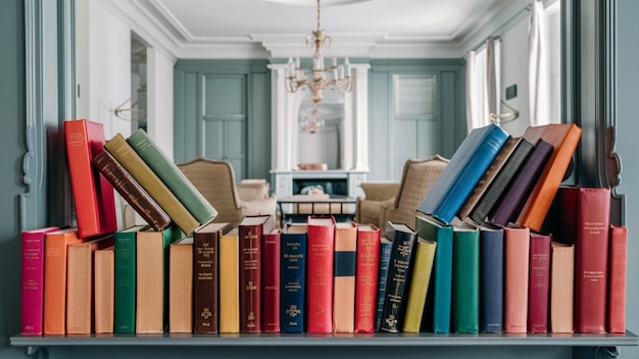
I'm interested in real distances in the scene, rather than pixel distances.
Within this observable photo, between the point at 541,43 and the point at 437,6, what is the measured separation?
5.31ft

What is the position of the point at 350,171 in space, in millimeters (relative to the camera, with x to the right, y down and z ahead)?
(445, -109, 7551)

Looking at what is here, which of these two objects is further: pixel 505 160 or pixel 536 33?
pixel 536 33

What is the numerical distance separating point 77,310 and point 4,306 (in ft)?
0.61

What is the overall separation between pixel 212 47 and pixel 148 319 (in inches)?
281

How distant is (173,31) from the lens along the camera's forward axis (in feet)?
22.9

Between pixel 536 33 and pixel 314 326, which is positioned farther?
pixel 536 33

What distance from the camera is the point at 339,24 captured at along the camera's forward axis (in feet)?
22.5

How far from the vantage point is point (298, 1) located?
229 inches

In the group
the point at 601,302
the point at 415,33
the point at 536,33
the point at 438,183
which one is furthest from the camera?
the point at 415,33

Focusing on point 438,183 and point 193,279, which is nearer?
point 193,279

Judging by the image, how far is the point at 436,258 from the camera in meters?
1.08

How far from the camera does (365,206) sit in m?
4.69

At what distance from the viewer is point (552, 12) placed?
195 inches

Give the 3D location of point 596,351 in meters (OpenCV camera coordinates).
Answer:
(0.59, 0.37, 1.12)

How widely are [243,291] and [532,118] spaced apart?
4.34m

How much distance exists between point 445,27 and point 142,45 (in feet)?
13.5

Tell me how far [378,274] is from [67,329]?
0.65 m

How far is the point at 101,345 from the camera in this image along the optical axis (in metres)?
1.10

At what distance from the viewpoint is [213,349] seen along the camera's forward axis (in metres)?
1.16

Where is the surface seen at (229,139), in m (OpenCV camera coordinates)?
(-1.35, -0.60, 7.91)

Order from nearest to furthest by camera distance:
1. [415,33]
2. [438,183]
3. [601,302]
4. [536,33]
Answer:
[601,302] < [438,183] < [536,33] < [415,33]

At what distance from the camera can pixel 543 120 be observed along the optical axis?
482 centimetres
